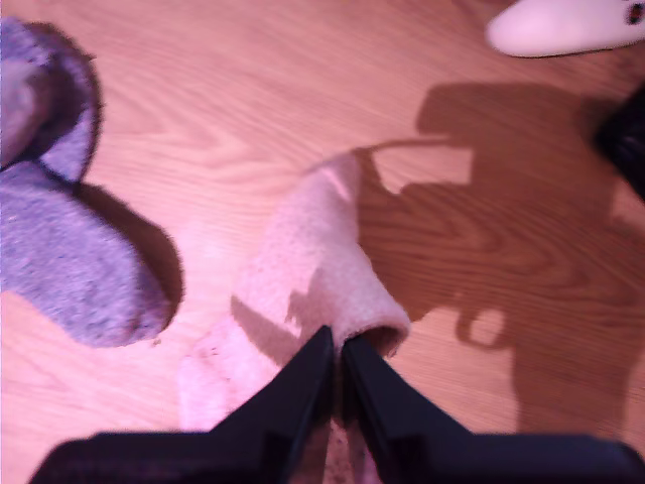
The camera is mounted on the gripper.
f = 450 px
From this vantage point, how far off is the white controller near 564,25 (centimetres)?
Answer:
27.6
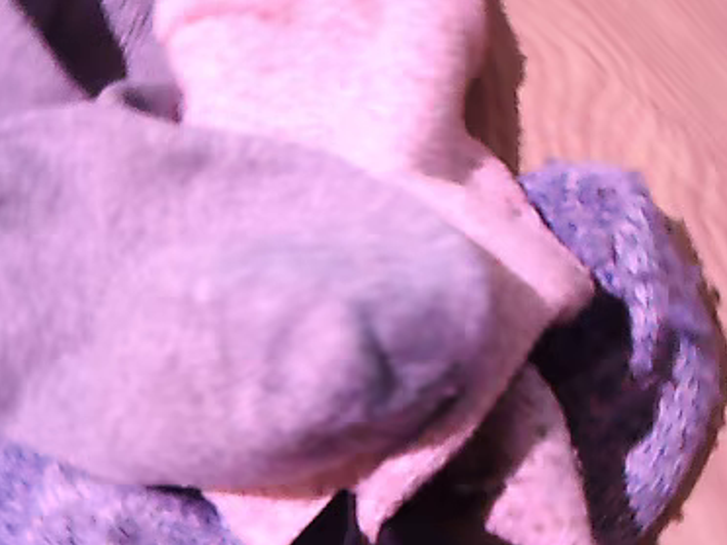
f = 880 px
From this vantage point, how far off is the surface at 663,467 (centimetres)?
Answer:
16.1
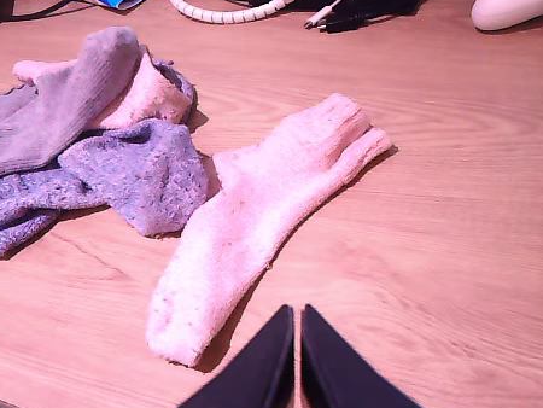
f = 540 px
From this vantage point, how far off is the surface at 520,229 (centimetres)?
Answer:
33.3
